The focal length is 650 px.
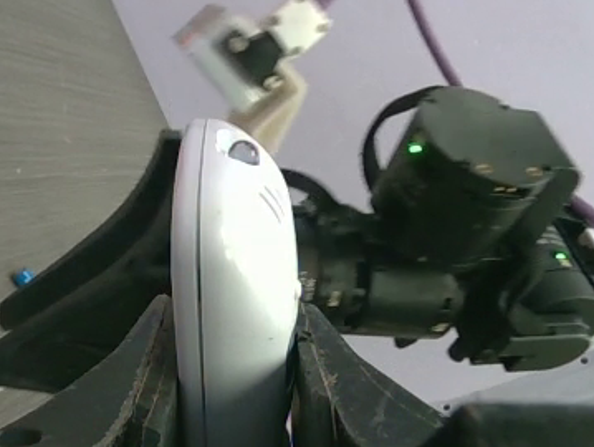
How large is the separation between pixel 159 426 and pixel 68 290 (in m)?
0.217

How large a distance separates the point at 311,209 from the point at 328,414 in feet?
0.645

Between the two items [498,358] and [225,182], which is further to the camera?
[498,358]

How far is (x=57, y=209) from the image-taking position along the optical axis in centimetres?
47.1

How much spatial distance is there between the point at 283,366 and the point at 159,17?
0.803m

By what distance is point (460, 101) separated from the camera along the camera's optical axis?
9.93 inches

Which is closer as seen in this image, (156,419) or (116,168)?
(156,419)

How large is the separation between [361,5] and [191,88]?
235 mm

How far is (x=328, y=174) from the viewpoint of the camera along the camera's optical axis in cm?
82.2

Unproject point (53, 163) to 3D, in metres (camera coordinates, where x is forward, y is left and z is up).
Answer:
(0.495, 0.190, 0.047)

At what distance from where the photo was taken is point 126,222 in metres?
0.292

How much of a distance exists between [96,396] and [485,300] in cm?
24.0

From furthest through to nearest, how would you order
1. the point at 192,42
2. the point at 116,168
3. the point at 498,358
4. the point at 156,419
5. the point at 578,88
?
the point at 578,88
the point at 116,168
the point at 498,358
the point at 192,42
the point at 156,419

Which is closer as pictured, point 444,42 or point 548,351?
point 548,351

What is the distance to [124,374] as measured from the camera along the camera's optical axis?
9.7cm

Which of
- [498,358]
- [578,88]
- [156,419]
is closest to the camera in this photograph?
[156,419]

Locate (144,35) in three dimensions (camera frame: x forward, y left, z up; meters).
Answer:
(0.837, 0.198, 0.244)

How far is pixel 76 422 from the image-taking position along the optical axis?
0.254 ft

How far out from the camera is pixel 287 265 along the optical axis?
105mm

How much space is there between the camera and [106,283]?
242 mm

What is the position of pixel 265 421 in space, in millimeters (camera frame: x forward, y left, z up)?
(107, 5, -33)

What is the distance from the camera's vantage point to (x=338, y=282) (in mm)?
269

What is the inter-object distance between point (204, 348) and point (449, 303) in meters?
0.209
